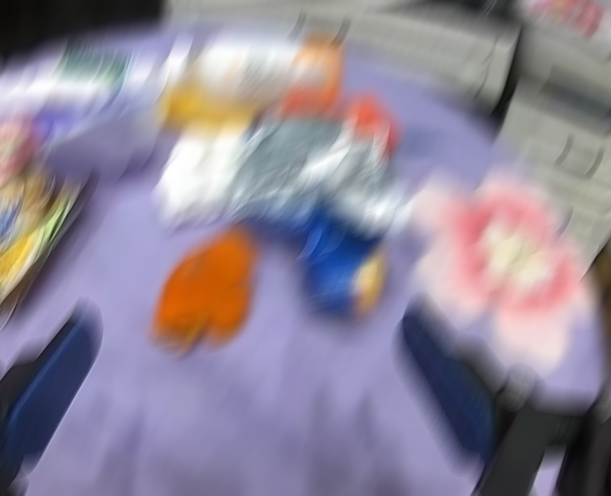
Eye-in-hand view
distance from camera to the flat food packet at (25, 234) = 7 inches.
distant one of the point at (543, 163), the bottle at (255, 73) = The point at (543, 163).
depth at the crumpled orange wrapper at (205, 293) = 7 inches.
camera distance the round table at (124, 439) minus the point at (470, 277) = -3 inches.
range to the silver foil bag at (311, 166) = 7 inches.
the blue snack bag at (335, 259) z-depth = 7 inches.
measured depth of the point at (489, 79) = 25 inches.
